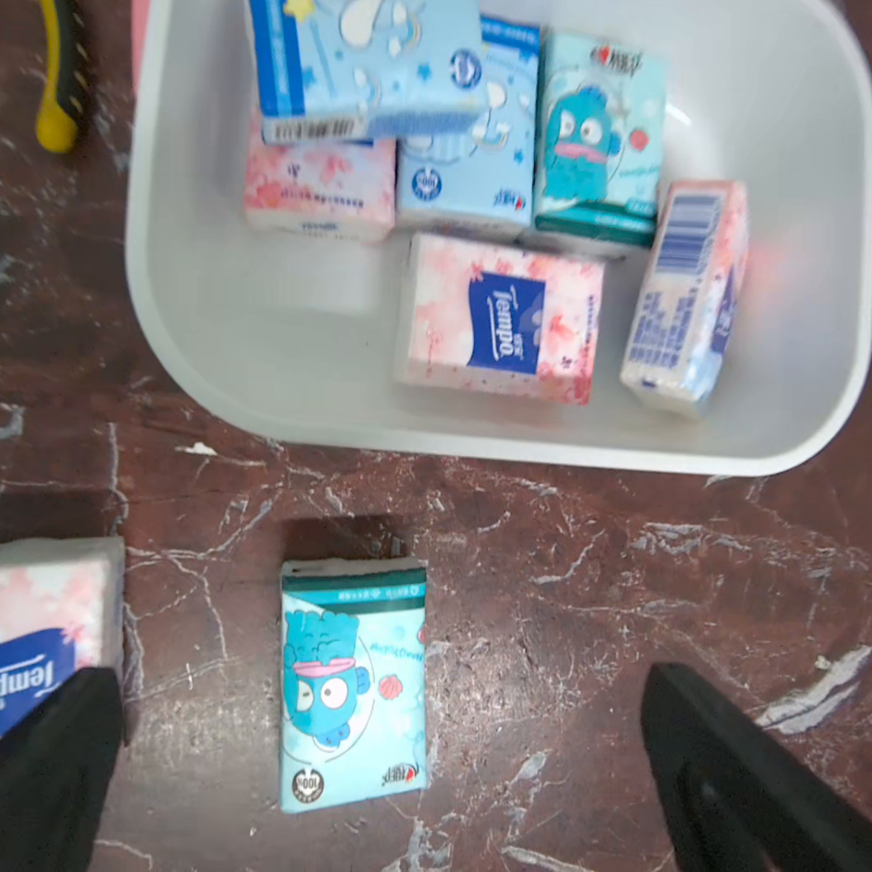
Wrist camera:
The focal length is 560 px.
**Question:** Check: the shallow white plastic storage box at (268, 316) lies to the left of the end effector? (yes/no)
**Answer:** Yes

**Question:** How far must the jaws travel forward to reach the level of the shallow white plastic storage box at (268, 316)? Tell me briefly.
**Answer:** Something like 13.9 cm.

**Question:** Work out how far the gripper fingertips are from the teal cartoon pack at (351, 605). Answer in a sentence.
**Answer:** It's 10.4 cm.

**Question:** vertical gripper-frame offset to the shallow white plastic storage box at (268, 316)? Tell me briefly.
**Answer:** Around 0.9 cm up, I think.

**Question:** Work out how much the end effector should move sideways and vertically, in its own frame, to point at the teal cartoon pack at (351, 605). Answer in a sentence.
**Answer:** The gripper should go 1.0 cm left and 6.8 cm down.

